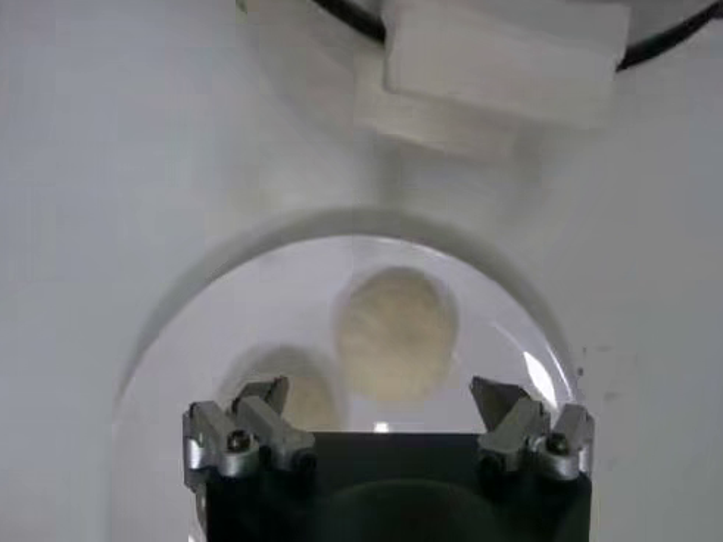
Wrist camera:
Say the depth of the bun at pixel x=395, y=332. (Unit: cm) ~33.0 cm
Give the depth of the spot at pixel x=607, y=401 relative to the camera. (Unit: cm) ~35.8 cm
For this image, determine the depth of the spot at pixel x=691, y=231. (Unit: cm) ~37.5 cm
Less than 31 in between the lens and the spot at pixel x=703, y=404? Yes
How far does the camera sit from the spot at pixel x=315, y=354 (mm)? ~325 mm
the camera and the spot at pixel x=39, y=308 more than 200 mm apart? Yes
